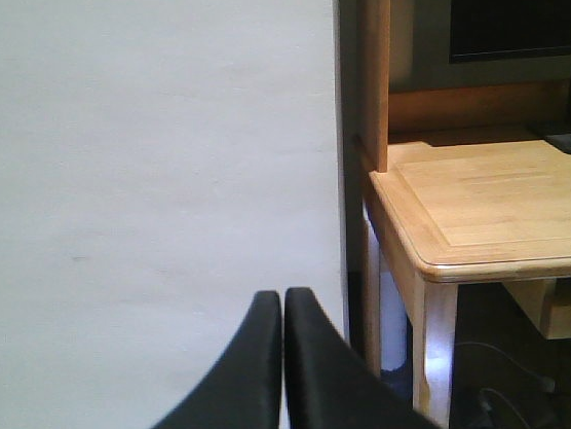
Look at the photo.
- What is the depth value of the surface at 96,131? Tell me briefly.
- In camera coordinates, the surface at 96,131 has a depth of 78 cm.
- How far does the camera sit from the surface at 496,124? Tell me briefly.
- The distance between the lens and the surface at 496,124 is 100 cm.
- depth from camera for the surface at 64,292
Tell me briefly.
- Looking through the camera, the surface at 64,292 is about 90 cm away.
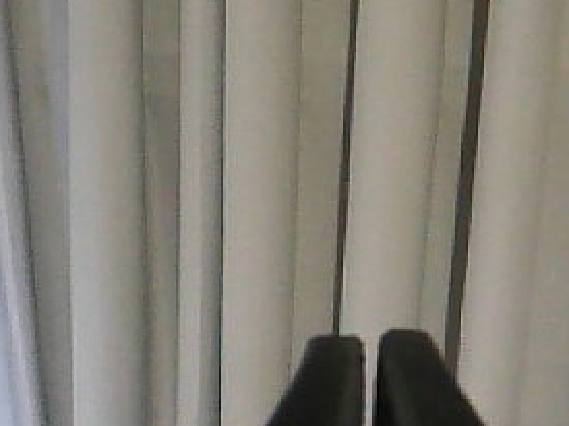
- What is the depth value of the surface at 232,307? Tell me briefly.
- In camera coordinates, the surface at 232,307 has a depth of 93 cm.
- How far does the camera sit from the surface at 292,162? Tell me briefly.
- The distance between the lens and the surface at 292,162 is 91 cm.
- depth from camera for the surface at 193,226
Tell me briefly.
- Looking through the camera, the surface at 193,226 is about 92 cm away.
